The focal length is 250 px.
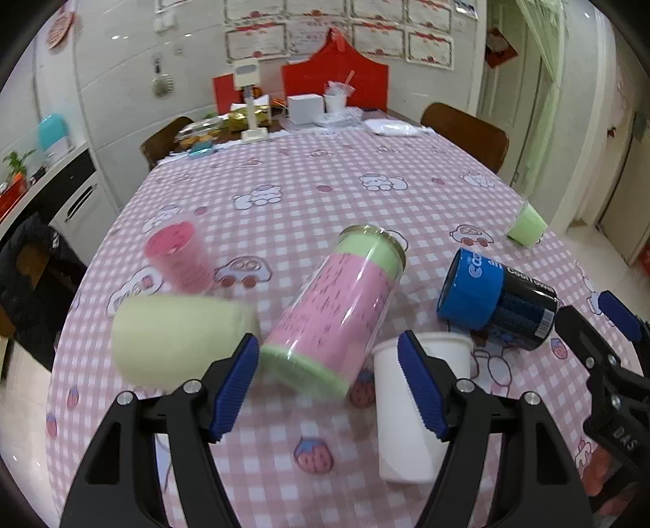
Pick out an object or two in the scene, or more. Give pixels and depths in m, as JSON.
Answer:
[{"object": "large pale green cup", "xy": [179, 337], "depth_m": 0.132}, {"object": "pink checked tablecloth", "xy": [309, 195], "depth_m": 0.368}, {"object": "pink-and-green tumbler", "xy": [337, 313], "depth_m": 0.153}, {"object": "pink cup", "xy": [179, 256], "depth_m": 0.199}, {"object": "white paper cup", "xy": [406, 410], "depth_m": 0.120}]

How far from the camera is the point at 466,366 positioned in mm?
125

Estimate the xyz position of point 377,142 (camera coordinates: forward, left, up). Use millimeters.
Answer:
(540, -121, 313)

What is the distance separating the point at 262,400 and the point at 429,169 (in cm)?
47.6

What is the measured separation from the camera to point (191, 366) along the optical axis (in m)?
0.129

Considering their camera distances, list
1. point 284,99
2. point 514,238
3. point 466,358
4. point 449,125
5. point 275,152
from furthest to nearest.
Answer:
1. point 284,99
2. point 449,125
3. point 275,152
4. point 514,238
5. point 466,358

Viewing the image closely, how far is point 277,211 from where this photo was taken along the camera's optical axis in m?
0.340

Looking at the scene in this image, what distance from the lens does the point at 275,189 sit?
38.3 centimetres

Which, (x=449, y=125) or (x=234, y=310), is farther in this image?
(x=449, y=125)

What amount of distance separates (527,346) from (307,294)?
19.8 cm

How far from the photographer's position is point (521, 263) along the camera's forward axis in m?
0.268

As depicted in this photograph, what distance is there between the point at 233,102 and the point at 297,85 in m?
0.258

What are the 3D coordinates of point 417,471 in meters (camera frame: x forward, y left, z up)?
(0.099, -0.050, -0.110)

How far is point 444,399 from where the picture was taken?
0.069m

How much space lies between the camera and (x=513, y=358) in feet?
0.603

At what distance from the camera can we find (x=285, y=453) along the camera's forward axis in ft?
0.477

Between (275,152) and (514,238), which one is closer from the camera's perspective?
(514,238)

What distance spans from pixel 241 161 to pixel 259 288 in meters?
0.357
